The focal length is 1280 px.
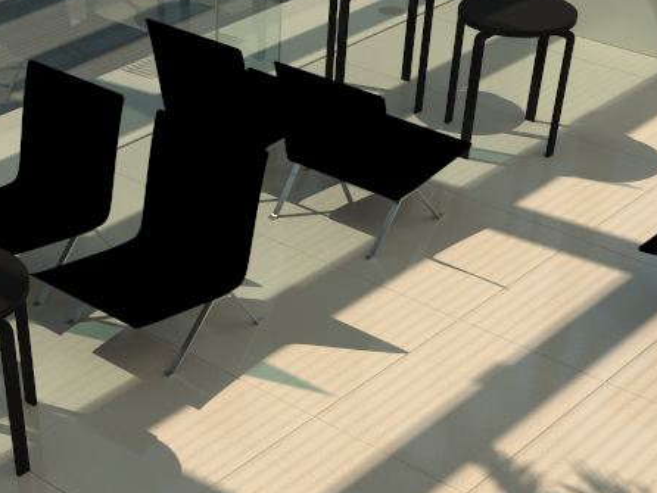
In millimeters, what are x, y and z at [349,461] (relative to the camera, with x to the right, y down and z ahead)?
(102, 906, 5534)

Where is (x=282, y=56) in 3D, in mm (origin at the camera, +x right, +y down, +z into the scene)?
(-328, -1227, 9233)

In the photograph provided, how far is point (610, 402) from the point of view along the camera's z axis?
6.03m

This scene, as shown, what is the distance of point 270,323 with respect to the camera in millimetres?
6503

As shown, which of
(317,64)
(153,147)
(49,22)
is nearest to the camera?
(153,147)

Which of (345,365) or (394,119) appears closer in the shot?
(345,365)

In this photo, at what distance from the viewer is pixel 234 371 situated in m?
6.11

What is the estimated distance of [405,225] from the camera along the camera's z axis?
7464mm

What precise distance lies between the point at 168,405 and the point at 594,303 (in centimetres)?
231

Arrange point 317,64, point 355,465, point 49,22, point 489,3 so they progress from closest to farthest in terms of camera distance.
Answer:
point 355,465 → point 49,22 → point 489,3 → point 317,64

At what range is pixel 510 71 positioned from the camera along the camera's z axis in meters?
9.50

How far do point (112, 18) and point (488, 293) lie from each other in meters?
2.75

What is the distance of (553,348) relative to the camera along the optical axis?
21.1 feet

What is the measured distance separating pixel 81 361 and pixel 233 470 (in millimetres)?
1110

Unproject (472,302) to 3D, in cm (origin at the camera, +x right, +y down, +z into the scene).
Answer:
(73, 29, 676)

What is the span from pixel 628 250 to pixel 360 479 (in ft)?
8.36

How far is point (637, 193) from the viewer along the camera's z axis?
7.93 metres

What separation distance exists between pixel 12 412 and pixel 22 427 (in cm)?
10

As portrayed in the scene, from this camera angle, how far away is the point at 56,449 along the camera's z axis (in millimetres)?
5500

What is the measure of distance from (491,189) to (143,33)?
2.24 meters

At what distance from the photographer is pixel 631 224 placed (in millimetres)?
7585

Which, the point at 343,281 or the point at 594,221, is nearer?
the point at 343,281

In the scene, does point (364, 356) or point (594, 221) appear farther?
point (594, 221)
